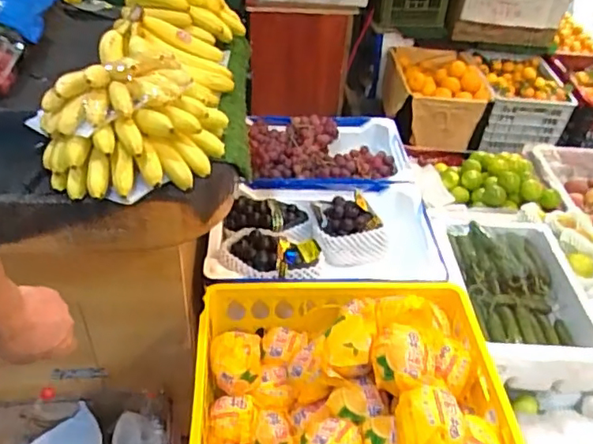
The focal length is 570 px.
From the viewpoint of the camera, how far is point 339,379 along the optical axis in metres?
1.038

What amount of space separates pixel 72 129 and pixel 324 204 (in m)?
0.818

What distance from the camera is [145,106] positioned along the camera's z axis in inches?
34.11

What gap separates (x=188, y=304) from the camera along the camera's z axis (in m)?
1.177

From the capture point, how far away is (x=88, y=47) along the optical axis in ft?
3.576

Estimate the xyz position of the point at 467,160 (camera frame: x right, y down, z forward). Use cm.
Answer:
(55.9, -20.1, 185.3)

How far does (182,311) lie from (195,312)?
7.6cm

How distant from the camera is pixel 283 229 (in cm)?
144.3

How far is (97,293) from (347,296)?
0.502 m

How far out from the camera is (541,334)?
1281 millimetres

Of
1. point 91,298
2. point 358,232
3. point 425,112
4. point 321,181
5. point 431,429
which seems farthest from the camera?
point 425,112

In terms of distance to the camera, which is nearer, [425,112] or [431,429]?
[431,429]

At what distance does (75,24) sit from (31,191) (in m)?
0.498

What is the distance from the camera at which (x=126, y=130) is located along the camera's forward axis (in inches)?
32.74

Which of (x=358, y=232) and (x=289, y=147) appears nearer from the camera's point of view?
(x=358, y=232)

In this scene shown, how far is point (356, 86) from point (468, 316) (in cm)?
184.5

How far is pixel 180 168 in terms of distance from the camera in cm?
89.1

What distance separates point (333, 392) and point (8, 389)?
0.776 m

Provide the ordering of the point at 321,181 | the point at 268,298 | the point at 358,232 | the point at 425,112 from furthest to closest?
the point at 425,112 > the point at 321,181 > the point at 358,232 > the point at 268,298

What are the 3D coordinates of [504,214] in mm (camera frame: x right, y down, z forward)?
(588, -22, 1611)

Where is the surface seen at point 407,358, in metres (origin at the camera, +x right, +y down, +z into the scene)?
(0.188, 0.232, 0.970)

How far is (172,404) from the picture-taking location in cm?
134.1

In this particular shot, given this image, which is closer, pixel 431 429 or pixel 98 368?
pixel 431 429
